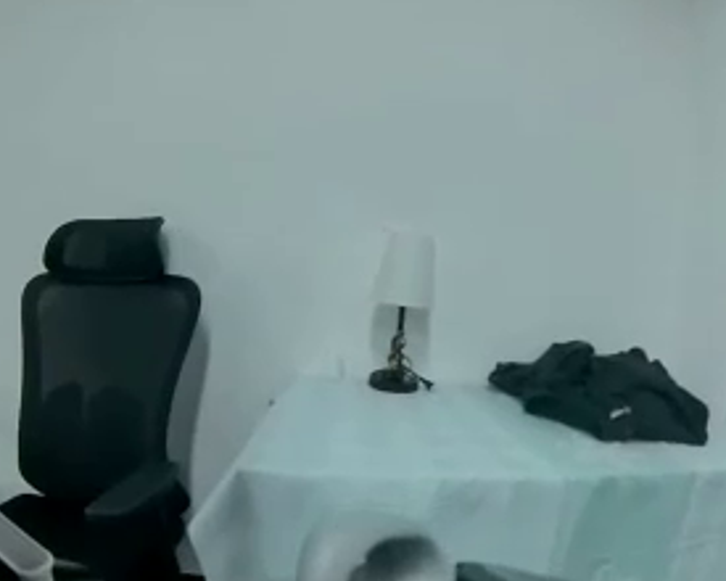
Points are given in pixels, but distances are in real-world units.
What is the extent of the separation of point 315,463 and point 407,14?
1.212 m

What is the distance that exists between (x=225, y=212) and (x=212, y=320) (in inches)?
11.44

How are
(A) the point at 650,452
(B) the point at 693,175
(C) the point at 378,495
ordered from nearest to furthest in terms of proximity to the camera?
(C) the point at 378,495, (A) the point at 650,452, (B) the point at 693,175

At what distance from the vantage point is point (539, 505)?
1.544 ft

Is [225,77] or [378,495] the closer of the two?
[378,495]

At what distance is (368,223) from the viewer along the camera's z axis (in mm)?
1074

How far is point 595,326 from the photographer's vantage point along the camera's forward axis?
3.510 ft

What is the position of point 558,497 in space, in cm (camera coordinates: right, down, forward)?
(27.6, 29.2, 47.2)

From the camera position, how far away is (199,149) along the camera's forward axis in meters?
1.078

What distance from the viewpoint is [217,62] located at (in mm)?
1081

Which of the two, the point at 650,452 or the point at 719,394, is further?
the point at 719,394

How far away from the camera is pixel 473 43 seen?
1.087 meters

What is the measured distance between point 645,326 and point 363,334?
891 millimetres

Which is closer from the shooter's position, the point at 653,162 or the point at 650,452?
the point at 650,452

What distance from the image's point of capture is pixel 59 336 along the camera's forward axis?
923 mm

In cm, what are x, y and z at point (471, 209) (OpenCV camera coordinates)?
(29.2, -22.7, 107.4)

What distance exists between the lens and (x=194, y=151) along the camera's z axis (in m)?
1.078

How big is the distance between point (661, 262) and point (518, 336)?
0.556 meters

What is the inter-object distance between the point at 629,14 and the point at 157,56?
1.505 metres

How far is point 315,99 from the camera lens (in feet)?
3.543

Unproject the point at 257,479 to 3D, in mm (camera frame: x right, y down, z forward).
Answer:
(-140, 233, 465)

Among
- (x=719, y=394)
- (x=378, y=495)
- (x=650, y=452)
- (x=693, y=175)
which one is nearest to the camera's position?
(x=378, y=495)

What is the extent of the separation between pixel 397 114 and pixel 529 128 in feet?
1.247
